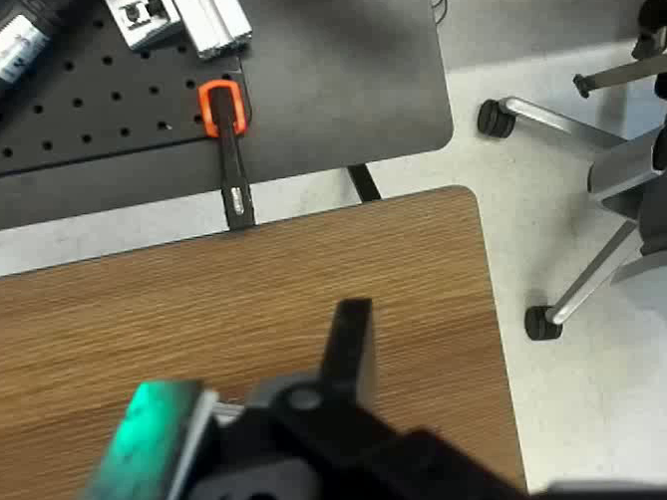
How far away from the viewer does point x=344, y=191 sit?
43.6 inches
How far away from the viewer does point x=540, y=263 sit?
53.0 inches
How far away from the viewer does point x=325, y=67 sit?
22.5 inches
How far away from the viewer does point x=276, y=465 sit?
4.4 inches
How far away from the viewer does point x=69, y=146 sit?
22.0 inches
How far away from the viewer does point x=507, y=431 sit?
23.5 inches
